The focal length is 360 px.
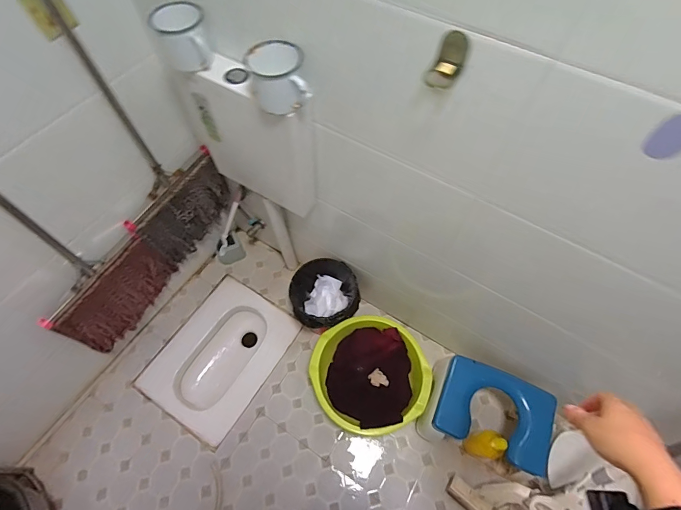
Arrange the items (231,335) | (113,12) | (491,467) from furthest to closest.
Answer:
1. (231,335)
2. (491,467)
3. (113,12)

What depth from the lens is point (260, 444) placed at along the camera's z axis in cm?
130.9

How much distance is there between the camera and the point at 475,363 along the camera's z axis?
3.820ft

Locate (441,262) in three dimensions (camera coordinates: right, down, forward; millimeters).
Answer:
(405, 30, 1434)

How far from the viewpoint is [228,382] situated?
1601 millimetres

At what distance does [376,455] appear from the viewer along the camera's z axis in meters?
1.30

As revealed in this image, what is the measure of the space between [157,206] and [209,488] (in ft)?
3.24

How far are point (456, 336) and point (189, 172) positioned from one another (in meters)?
1.18

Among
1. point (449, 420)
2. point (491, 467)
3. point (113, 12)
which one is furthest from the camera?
point (491, 467)

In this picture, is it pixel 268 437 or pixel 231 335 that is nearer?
pixel 268 437

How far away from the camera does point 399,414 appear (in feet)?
4.12

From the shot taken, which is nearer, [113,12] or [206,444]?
[113,12]

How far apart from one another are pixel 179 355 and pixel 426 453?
1042 millimetres

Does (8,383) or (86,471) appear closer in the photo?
(8,383)

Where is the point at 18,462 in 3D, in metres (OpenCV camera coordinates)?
(-1.160, 0.749, 1.293)

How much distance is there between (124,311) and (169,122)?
0.67 meters

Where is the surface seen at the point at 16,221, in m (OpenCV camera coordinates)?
(-0.846, -0.086, 0.936)

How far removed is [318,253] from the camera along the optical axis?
1487mm

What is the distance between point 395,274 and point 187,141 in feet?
3.02

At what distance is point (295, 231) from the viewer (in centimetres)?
140.7

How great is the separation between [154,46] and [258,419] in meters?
1.26

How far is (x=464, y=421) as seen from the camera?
1.11m

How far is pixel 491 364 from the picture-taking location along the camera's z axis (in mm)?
1402
